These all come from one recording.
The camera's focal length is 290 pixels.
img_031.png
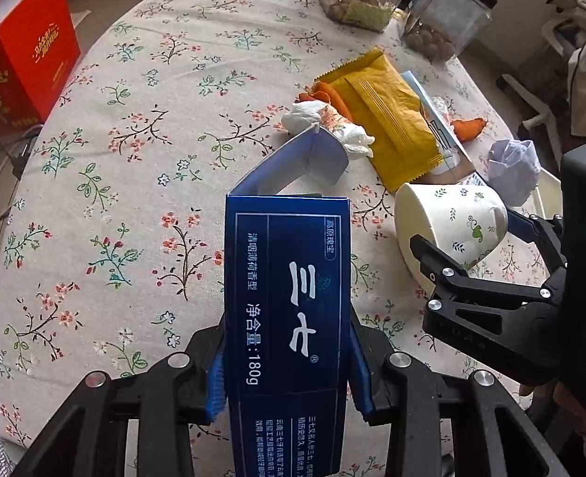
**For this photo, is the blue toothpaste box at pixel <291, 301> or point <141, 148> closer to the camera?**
the blue toothpaste box at pixel <291, 301>

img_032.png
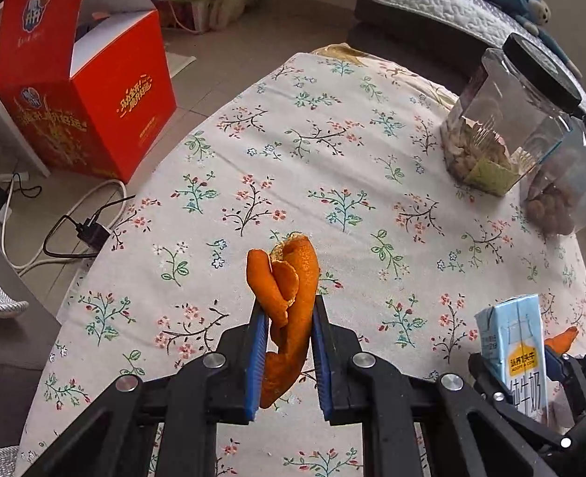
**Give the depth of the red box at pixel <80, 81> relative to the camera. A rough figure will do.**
295 mm

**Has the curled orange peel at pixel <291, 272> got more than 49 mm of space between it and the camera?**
yep

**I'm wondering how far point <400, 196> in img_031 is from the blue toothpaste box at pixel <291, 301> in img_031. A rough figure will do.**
149 mm

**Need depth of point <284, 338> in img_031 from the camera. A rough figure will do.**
85 mm

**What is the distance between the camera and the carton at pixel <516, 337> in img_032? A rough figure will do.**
146 mm

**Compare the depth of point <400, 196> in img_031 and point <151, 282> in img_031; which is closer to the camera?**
point <151, 282> in img_031

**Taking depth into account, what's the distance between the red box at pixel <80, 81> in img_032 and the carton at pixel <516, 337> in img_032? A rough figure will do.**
582 mm

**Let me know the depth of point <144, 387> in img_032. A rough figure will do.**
65 mm

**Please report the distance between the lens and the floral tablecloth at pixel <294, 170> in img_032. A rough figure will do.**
255 mm

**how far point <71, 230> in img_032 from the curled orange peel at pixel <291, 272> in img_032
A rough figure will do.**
596 mm

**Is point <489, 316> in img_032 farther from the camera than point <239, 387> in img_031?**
yep

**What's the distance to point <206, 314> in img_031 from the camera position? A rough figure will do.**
172 mm

